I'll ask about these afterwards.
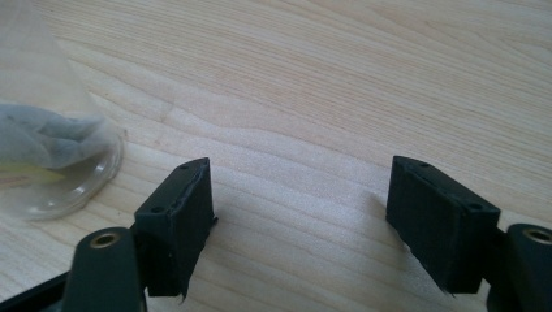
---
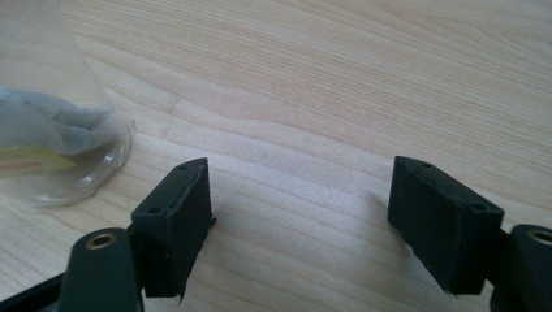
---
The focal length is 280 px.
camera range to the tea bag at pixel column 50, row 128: 8.4 centimetres.
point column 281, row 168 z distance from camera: 11.6 centimetres.
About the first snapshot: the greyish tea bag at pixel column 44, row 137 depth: 8.7 centimetres.
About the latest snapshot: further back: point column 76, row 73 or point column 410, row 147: Point column 76, row 73.
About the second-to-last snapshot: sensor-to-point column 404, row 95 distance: 13.5 centimetres.
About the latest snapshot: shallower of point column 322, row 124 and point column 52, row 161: Point column 52, row 161.
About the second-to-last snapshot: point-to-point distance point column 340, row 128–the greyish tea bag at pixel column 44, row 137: 10.8 centimetres.
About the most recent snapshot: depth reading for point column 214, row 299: 9.1 centimetres.
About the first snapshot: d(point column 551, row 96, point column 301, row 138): 12.2 centimetres.
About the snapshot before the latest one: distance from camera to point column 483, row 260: 6.4 centimetres.
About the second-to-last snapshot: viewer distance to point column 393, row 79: 14.0 centimetres.
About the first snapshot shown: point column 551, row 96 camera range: 13.4 centimetres.
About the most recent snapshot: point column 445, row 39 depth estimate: 15.5 centimetres.
